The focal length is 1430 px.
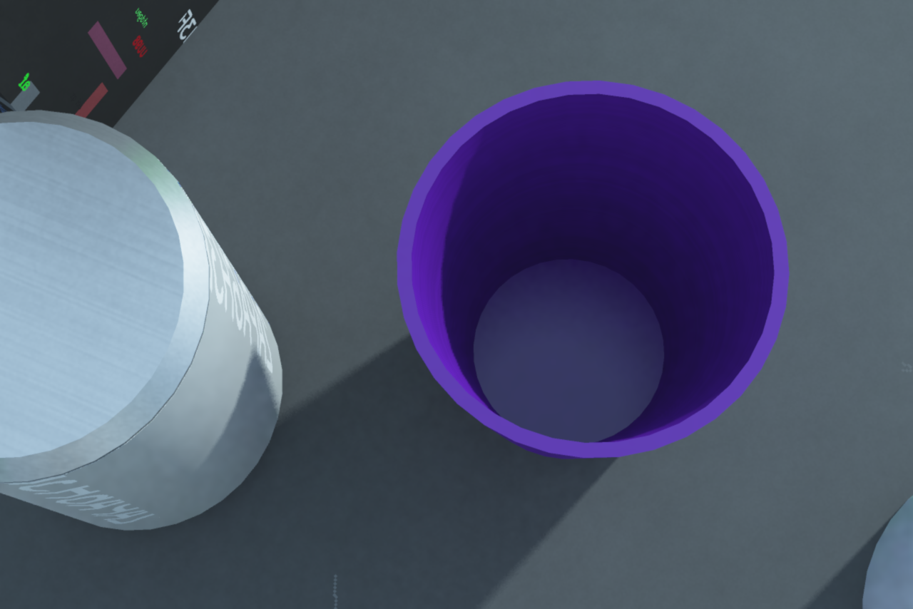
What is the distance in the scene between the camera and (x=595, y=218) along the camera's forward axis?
355 millimetres

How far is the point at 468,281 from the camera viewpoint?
0.35 meters

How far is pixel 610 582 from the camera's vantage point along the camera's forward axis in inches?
14.32

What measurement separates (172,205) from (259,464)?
115 mm

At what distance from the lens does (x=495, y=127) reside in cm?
30.2

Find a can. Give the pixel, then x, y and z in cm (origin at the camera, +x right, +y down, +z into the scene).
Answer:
(120, 334), at (-6.3, 0.6, 26.9)

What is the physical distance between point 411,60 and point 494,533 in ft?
0.44

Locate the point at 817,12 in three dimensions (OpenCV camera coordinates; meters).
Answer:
(0.101, -0.082, 0.400)

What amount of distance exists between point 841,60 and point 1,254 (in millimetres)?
237

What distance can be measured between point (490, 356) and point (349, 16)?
106 millimetres

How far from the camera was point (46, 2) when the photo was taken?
327 mm

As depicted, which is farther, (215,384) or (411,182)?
(411,182)

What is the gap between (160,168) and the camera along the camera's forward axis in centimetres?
28.0

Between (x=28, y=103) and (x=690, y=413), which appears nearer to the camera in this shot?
(x=690, y=413)

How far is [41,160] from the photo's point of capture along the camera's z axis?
27.7cm

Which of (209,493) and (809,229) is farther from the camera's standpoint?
(809,229)

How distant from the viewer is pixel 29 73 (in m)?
0.34

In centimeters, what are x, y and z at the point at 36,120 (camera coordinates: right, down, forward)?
(-8.2, -3.6, 28.0)
